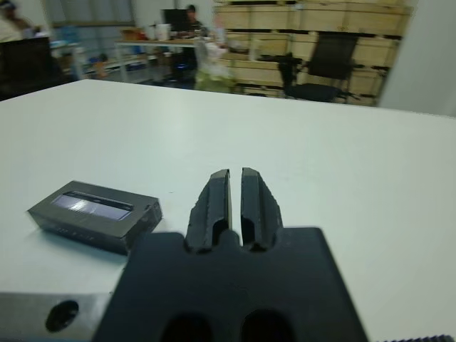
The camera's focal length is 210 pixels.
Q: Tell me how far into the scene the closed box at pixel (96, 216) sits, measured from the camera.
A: Around 0.191 meters.
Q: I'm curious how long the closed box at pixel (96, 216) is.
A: Around 0.116 meters long.
